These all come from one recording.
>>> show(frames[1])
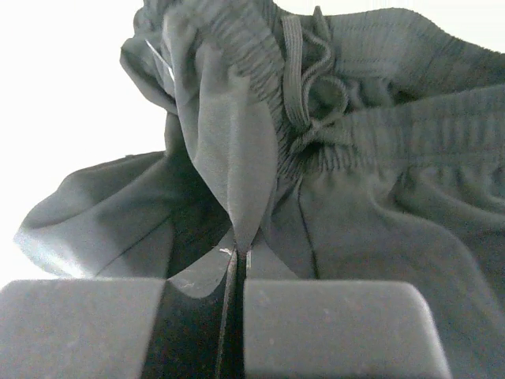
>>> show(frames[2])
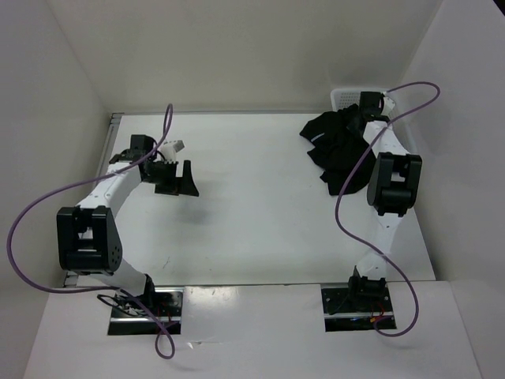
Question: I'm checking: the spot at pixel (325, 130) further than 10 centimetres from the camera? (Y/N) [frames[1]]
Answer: Y

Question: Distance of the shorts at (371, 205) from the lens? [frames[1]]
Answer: Around 17.9 centimetres.

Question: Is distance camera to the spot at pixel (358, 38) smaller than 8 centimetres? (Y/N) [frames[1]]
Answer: N

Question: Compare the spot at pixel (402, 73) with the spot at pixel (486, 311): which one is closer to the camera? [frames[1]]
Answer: the spot at pixel (486, 311)

